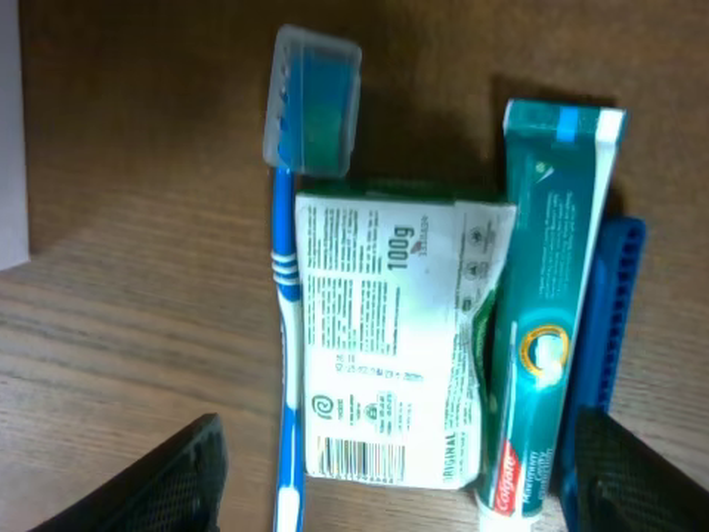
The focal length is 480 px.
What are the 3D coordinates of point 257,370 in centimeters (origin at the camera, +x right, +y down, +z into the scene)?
(-3.3, 3.6, 16.6)

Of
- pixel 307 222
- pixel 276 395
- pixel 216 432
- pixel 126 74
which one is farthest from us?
pixel 276 395

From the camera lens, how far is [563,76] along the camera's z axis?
134mm

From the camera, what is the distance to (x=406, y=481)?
13.6 centimetres

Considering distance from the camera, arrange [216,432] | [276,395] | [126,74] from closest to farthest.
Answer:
[216,432]
[126,74]
[276,395]

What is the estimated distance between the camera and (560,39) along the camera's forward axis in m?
0.13

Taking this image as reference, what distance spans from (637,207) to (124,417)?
7.33 inches

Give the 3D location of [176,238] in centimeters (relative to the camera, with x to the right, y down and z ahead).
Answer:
(-5.7, -0.9, 15.8)

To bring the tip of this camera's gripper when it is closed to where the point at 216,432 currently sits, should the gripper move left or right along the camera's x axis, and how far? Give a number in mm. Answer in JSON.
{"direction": "left", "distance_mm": 32}

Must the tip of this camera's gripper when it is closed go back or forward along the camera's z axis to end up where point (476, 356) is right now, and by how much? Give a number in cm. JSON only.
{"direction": "forward", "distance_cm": 3.2}

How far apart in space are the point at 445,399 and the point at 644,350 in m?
0.07

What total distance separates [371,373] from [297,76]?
0.08 metres

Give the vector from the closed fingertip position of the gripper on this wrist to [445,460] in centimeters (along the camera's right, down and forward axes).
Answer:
(2.0, 2.0, 3.8)

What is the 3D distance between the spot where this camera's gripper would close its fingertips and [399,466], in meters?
0.05

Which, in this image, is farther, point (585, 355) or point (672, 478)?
point (585, 355)

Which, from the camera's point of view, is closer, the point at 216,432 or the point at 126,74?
the point at 216,432

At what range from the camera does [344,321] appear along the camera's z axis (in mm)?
125

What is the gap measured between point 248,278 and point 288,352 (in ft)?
0.09

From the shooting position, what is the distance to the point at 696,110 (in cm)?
13.2

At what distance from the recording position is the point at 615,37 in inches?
5.13

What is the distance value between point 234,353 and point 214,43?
98mm

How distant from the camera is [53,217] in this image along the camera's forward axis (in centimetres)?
16.0

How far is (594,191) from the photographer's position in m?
0.13

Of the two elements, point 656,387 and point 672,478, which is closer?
point 672,478

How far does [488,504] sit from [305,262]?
0.10 meters

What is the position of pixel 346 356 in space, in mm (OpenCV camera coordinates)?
(-2, 24, 127)

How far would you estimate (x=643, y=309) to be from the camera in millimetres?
147
